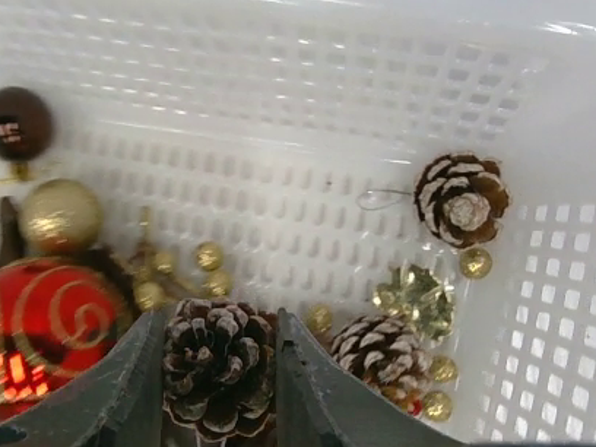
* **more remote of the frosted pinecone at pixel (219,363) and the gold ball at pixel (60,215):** the gold ball
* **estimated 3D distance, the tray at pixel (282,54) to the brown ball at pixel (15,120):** 14 cm
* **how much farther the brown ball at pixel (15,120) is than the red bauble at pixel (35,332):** 4 cm
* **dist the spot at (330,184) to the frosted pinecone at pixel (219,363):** 17 cm
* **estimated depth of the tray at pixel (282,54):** 21 cm
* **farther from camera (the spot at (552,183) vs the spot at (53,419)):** the spot at (552,183)
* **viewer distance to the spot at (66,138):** 28 cm
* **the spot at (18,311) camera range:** 22 cm
